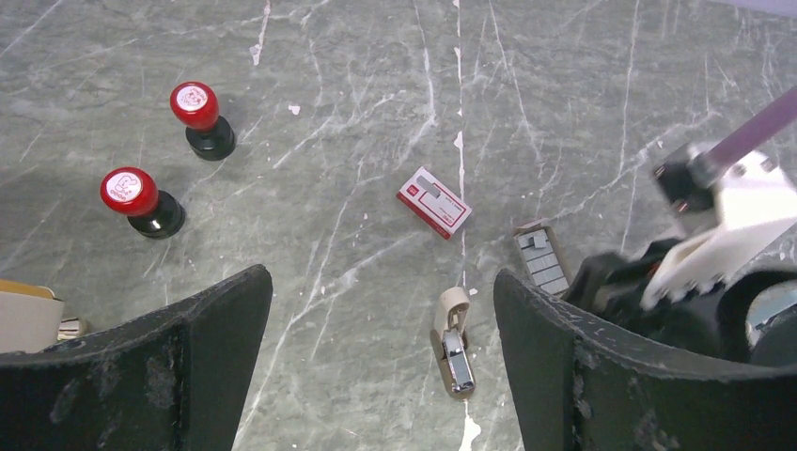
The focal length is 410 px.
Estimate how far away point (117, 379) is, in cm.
6.7
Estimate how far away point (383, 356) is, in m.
0.37
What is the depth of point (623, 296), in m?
0.19
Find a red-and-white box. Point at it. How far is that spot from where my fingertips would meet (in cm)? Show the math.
Where the fingertips would meet: at (380, 275), depth ≈ 14.9 cm
Red-and-white box: at (429, 199), depth ≈ 40.3 cm
Forward = object depth - fingertip depth = 40.3 - 14.9 = 25.4 cm
Right of the fingertips ≈ 3.8 cm
Down from the fingertips ≈ -4.6 cm
Distance = √(forward² + right² + down²) = √(25.4² + 3.8² + (-4.6)²) = 26.1 cm
